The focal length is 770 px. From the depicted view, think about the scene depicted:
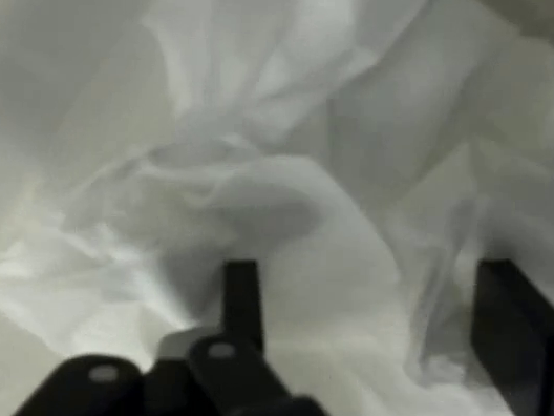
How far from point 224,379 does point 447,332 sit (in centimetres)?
7.8

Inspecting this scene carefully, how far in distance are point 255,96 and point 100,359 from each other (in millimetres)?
59

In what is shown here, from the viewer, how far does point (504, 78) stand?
6.52 inches

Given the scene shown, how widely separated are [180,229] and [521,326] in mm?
67

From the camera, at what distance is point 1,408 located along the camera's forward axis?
183 millimetres

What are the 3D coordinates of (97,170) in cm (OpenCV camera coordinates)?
(-3.7, -0.8, 15.5)

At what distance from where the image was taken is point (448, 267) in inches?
6.74

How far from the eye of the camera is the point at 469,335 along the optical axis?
0.176m

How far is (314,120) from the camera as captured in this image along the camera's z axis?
5.95 inches

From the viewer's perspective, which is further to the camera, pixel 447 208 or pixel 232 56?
pixel 447 208

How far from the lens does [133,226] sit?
0.153 m

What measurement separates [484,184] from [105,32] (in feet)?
0.279

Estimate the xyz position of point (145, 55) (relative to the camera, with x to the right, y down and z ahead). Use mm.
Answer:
(-25, -29, 144)

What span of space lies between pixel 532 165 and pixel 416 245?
0.099 ft

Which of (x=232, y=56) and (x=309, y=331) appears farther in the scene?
(x=309, y=331)

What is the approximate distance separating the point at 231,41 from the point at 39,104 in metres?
0.038

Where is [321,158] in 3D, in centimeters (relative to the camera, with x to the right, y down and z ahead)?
(0.9, -1.0, 15.4)

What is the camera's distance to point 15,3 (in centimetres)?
13.0

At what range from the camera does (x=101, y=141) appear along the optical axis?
15.1 cm

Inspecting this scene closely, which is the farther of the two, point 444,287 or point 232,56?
point 444,287

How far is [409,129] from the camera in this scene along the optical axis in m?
0.161
